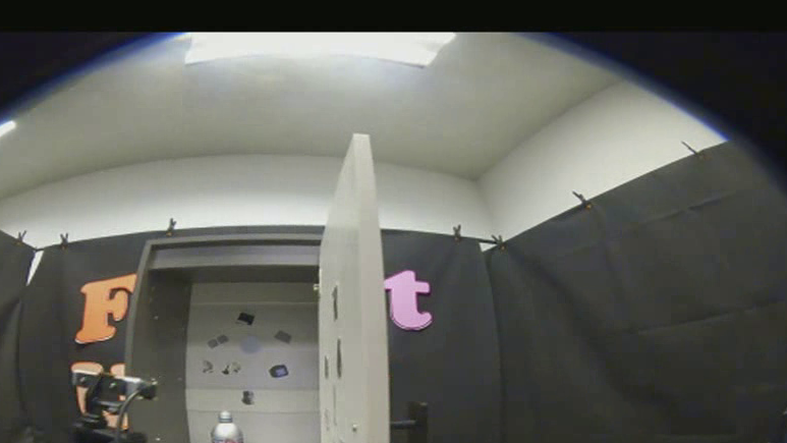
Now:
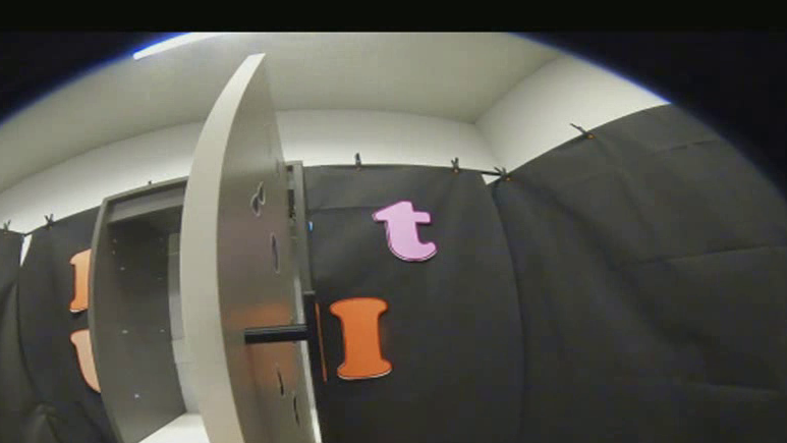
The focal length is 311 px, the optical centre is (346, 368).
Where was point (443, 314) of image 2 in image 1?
[434, 379]
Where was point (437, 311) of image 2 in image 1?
[429, 376]
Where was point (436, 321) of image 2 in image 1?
[428, 385]
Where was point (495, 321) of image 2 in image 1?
[480, 385]
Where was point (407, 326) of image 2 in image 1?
[402, 390]
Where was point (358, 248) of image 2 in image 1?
hidden
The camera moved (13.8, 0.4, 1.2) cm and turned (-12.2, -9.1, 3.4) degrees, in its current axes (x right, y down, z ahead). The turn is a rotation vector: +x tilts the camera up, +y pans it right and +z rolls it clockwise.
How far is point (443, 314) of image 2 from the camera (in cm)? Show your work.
Same point in image 1: (434, 379)
Lens distortion: too large to triangulate
Estimated depth ≈ 88.1 cm
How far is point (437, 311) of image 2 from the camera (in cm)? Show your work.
Same point in image 1: (429, 376)
Lens distortion: too large to triangulate
Estimated depth ≈ 87.9 cm
